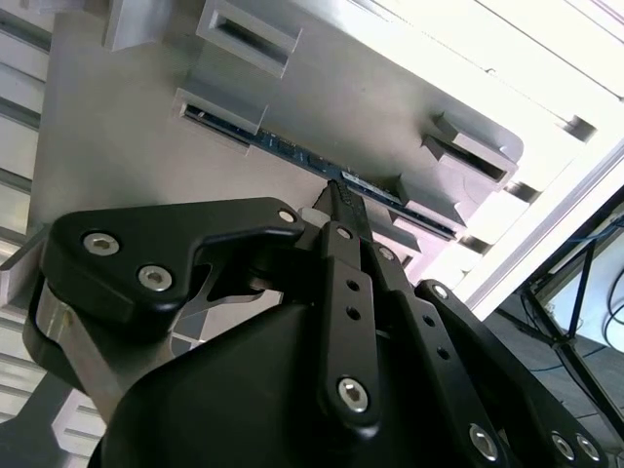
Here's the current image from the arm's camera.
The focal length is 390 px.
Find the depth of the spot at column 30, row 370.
about 11.5 inches
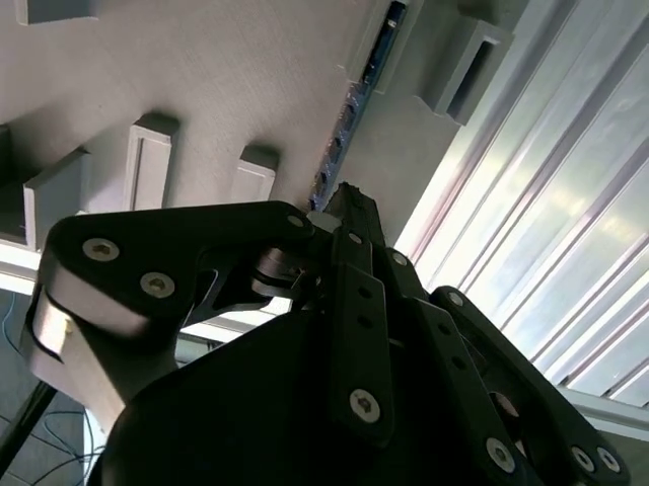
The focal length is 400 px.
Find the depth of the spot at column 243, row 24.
about 6.3 inches
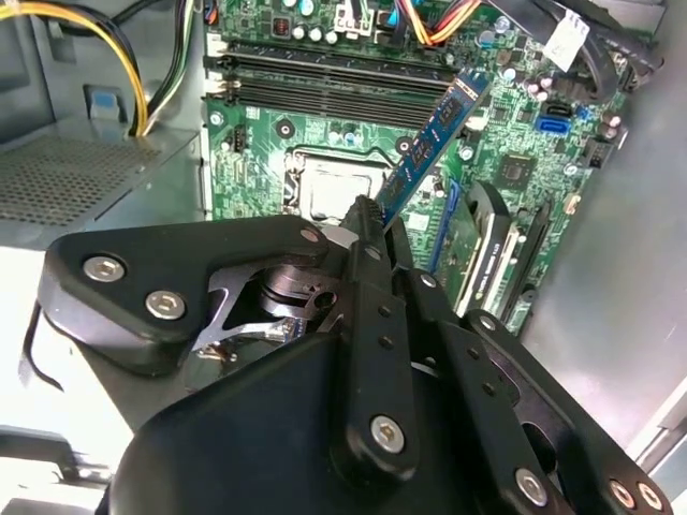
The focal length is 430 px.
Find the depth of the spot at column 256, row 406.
about 2.7 inches
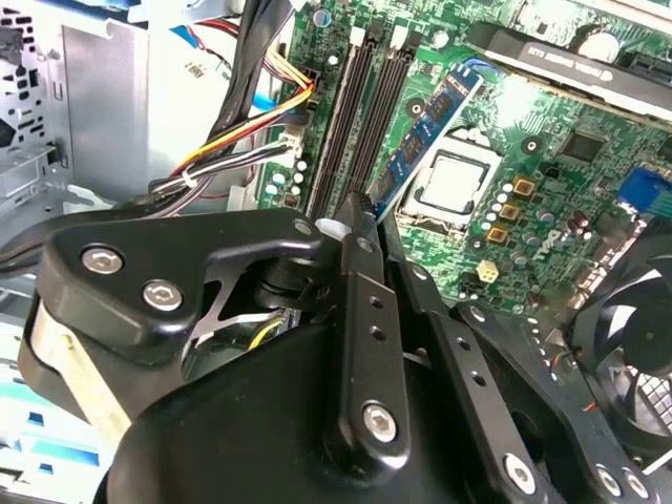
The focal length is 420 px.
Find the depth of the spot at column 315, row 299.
about 4.5 inches
